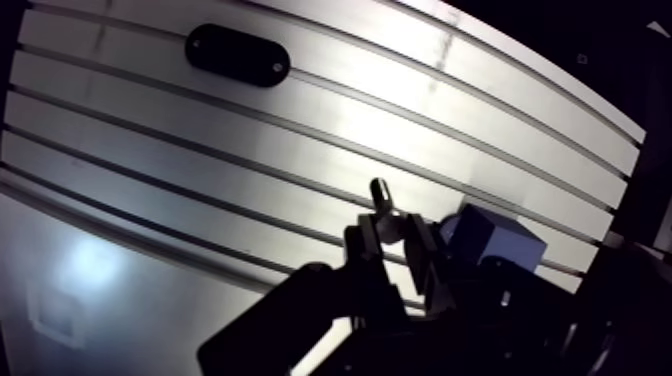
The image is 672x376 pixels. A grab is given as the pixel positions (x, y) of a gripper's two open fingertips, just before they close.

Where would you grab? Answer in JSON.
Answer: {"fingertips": [[226, 89], [249, 21]]}

